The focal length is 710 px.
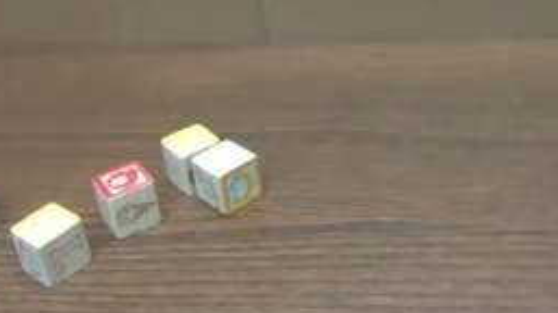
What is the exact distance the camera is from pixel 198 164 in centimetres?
43.6

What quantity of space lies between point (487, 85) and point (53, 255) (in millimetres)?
336

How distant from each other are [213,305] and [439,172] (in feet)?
0.549

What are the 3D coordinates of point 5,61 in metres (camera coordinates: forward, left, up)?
(0.695, 0.279, 0.096)

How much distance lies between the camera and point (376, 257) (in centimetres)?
39.3

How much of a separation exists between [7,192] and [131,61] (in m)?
0.210

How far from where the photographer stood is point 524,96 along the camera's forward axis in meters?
0.517

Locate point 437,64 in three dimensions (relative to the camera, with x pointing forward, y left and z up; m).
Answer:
(0.577, -0.128, 0.076)

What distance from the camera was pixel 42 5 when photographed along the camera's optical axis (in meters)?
0.687

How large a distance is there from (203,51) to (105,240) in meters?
0.274

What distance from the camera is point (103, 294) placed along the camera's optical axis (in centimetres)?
39.1

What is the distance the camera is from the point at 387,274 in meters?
0.381

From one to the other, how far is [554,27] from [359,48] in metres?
0.162

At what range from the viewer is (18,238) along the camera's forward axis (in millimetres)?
395

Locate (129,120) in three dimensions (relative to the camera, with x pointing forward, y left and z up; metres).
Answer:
(0.558, 0.120, 0.029)

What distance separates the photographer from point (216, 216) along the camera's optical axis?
0.439 metres

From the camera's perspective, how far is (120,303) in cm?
38.3

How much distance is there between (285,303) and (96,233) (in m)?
0.136
